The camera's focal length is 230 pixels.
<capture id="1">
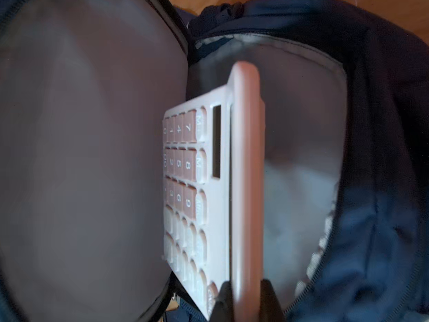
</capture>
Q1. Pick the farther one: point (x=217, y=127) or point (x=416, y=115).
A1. Point (x=416, y=115) is further away.

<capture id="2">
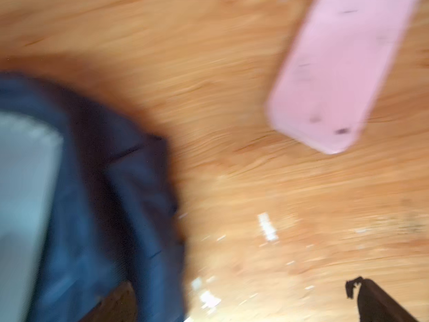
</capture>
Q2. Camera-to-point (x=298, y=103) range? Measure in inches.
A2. It's 8.7 inches away.

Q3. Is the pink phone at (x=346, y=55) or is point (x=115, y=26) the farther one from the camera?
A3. That's point (x=115, y=26).

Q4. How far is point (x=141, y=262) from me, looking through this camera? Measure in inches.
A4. It's roughly 8.1 inches from the lens.

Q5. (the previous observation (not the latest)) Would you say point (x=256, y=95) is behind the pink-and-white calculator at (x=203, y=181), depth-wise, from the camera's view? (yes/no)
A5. No.

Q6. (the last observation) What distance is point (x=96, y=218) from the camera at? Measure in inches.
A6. Estimated at 7.8 inches.

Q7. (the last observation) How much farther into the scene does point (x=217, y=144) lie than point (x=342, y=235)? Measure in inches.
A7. by 1.9 inches

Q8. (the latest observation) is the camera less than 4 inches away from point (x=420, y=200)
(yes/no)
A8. No.

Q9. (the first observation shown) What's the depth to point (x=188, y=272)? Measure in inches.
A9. Maybe 5.8 inches.

